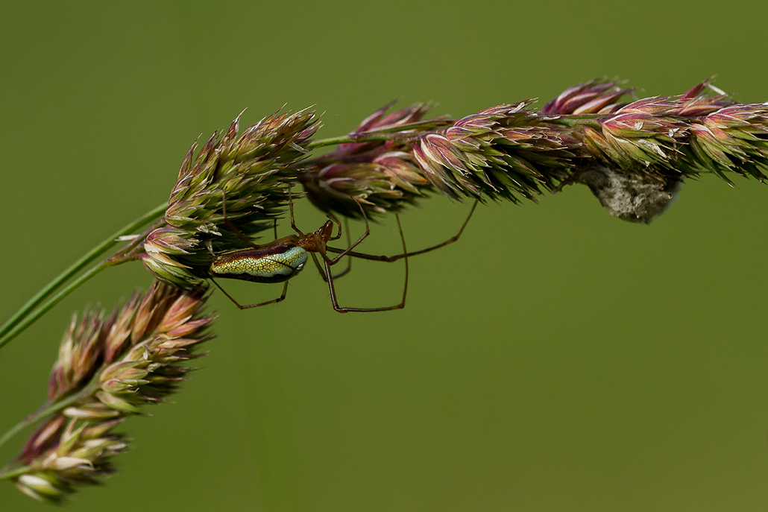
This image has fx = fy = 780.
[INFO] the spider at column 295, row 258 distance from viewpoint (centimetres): 6.1
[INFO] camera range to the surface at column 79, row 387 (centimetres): 6.1
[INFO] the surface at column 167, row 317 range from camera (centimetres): 5.9
